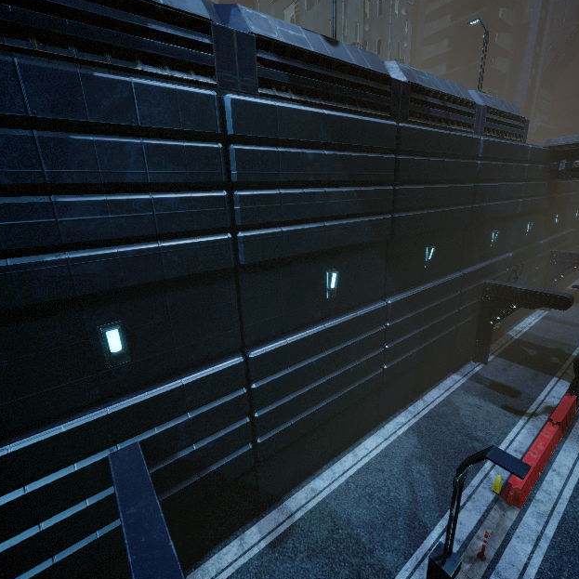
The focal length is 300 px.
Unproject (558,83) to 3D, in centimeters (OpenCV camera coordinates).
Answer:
(5114, -3928, 5617)

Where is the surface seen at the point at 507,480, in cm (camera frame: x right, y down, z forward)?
(771, 672, 1053)

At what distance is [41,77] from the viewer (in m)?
4.39

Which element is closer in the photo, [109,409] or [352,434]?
[109,409]

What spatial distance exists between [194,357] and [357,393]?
6.72 meters

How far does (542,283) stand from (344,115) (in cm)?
2451

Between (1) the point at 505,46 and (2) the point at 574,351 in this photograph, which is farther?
(1) the point at 505,46

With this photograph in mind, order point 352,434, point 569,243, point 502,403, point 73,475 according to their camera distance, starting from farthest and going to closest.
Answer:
point 569,243
point 502,403
point 352,434
point 73,475

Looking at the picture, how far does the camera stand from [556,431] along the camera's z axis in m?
11.4

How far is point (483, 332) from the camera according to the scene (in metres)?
17.0

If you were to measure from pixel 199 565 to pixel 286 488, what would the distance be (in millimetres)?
3187

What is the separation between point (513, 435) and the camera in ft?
40.5

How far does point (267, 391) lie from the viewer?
333 inches

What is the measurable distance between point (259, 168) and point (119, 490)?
274 inches

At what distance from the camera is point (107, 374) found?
6038 millimetres

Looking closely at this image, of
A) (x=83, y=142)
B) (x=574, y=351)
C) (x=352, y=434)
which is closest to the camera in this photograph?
(x=83, y=142)

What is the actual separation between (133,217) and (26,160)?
161cm

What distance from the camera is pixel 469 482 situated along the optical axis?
1047 cm

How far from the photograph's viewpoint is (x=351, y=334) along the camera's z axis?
33.5 ft

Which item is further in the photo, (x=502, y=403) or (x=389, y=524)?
(x=502, y=403)

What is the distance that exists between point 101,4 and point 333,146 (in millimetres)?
5407

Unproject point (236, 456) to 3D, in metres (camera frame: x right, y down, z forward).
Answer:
(-1.47, 4.64, 8.30)

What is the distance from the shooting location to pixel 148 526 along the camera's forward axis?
4.77m
